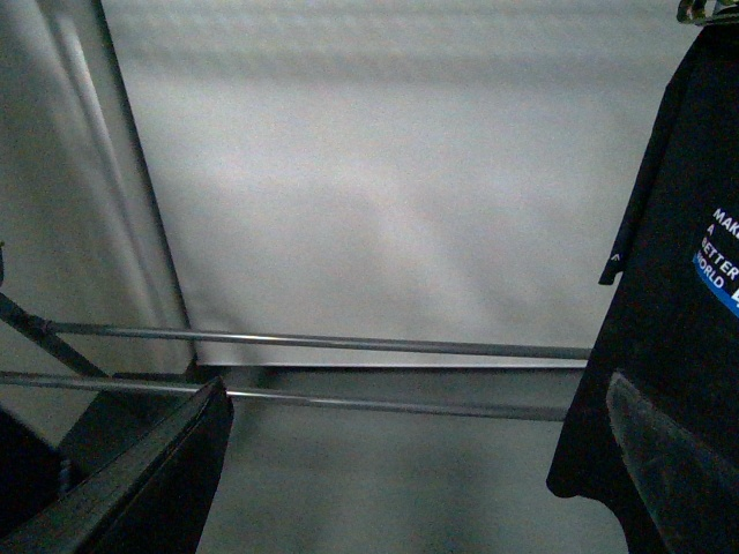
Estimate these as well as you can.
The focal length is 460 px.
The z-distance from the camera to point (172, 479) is 7.7 cm.
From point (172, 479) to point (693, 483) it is 8.7 cm.
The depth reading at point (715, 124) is 50.3 cm.
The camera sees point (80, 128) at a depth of 115.0 cm.
